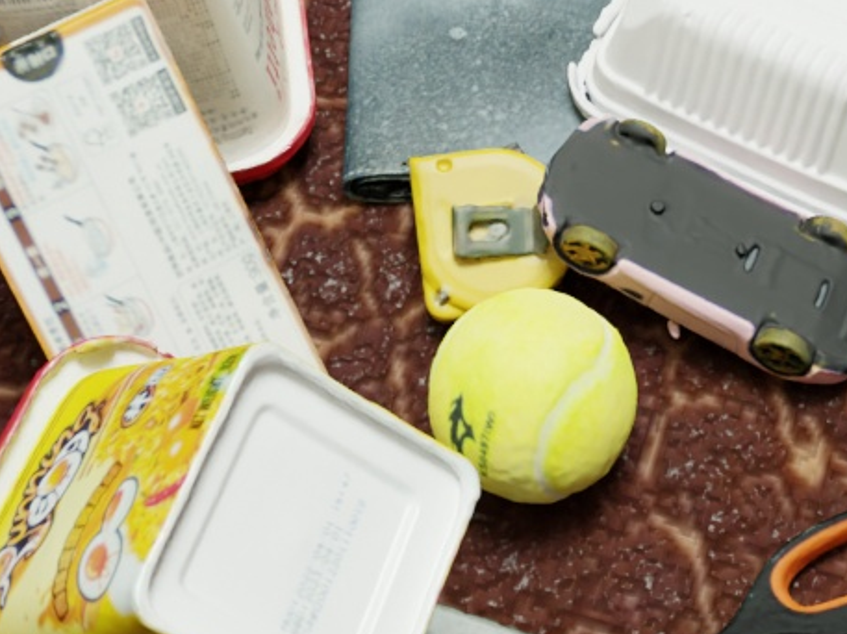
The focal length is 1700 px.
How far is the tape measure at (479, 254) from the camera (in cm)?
57.9
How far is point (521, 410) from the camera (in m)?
0.498
